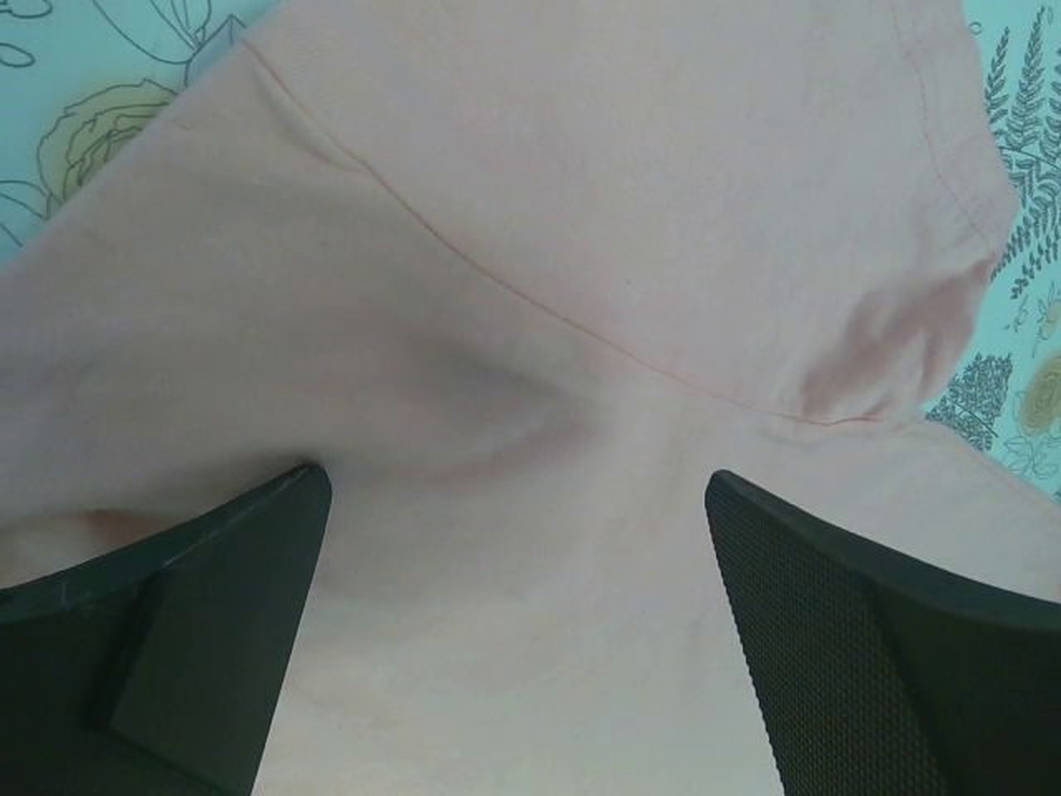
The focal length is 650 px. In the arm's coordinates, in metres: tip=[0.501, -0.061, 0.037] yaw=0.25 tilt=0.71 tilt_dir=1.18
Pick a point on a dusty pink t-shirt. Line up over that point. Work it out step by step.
Dusty pink t-shirt: at (539, 264)
Where the gripper would land: (470, 447)
Error right in the image ≈ 0.018 m
Error up in the image ≈ 0.046 m
Image right, in the arm's axes = (cos(yaw), sin(yaw)) = (cos(0.25), sin(0.25)) = (0.969, 0.247)
Image up, in the arm's axes = (-sin(yaw), cos(yaw)) = (-0.247, 0.969)
Move = error right * image right + error up * image up = 0.018 * (0.969, 0.247) + 0.046 * (-0.247, 0.969) = (0.006, 0.049) m
New position = tip + move = (0.501, -0.061) + (0.006, 0.049) = (0.507, -0.012) m
Distance to move = sqrt(0.006^2 + 0.049^2) = 0.049 m
Lined up before moving (within 0.02 m)? 0.049 >= 0.02, so no
